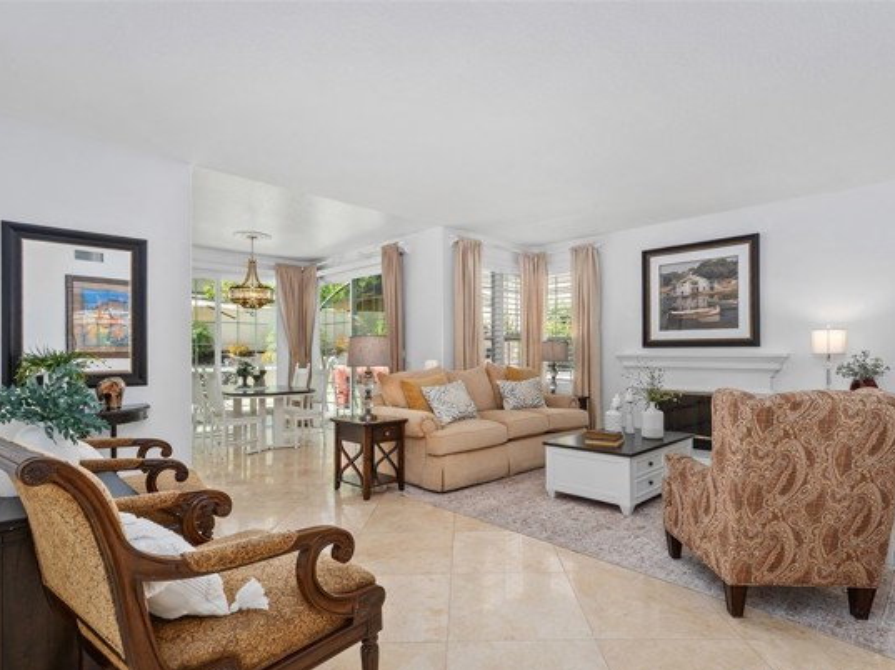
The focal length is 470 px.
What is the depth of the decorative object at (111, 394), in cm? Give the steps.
Edges: (111, 376), (111, 411)
True size ≈ 24.7 cm
Size in the image = 411 - 376 = 35 px
Distance = focal length · true size / size in the image = 470 · 24.7 / 35 = 331.7 cm
